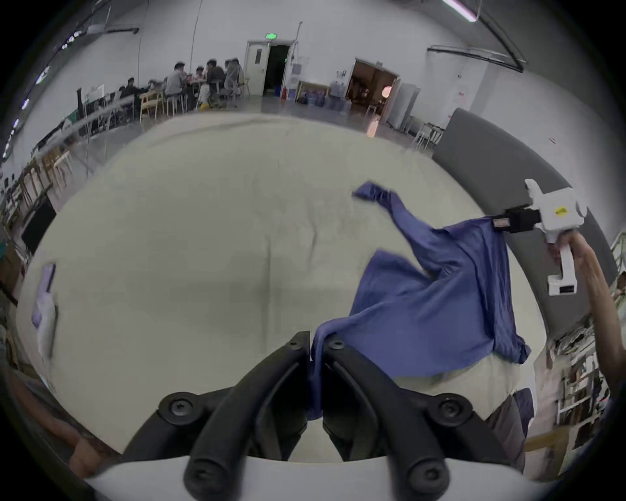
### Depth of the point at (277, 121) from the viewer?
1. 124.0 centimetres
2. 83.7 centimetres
2. 83.7 centimetres

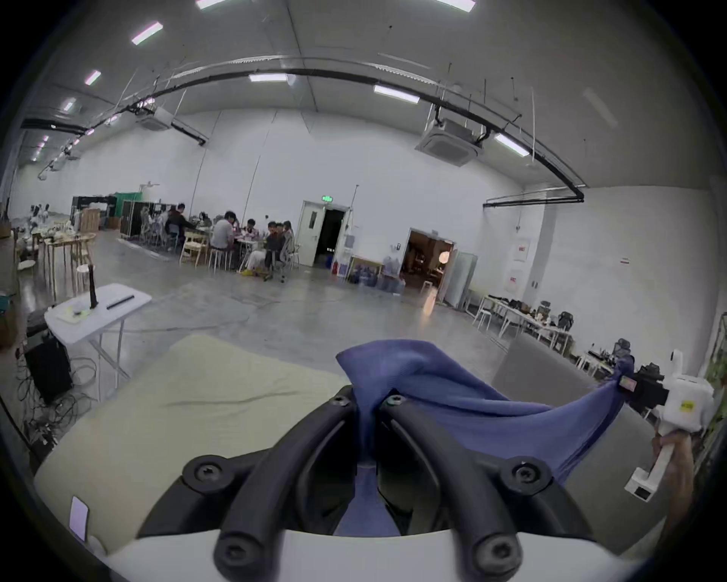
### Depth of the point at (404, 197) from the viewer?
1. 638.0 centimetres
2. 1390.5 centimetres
1. 638.0 centimetres

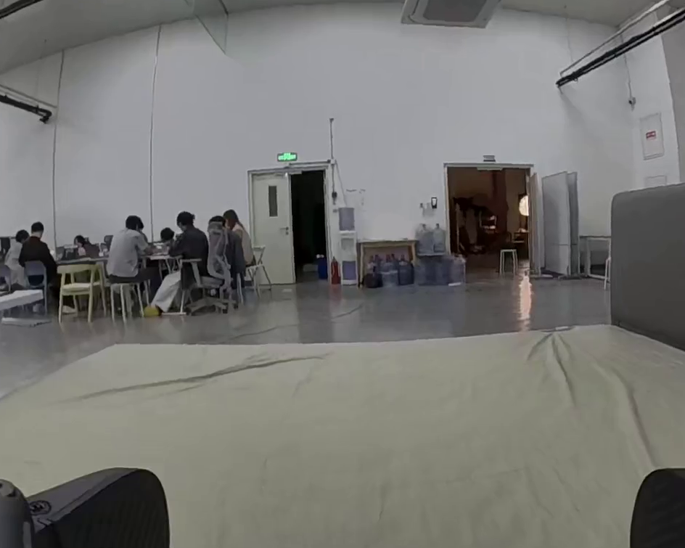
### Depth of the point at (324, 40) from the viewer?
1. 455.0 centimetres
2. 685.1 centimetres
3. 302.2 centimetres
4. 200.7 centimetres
2. 685.1 centimetres

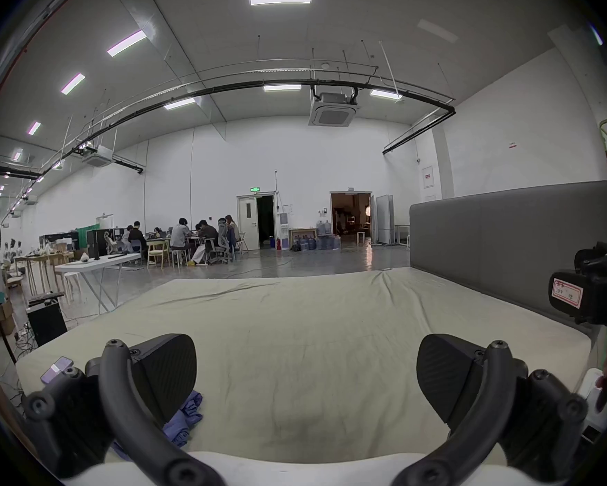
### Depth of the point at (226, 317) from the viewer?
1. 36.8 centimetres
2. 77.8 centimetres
2. 77.8 centimetres

